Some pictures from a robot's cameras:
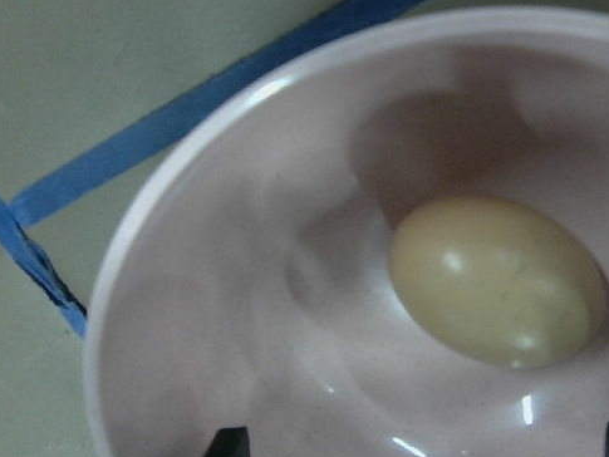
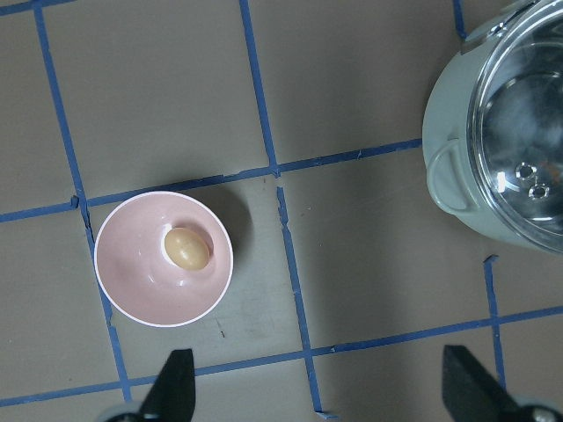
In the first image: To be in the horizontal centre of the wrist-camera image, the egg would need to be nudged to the left.
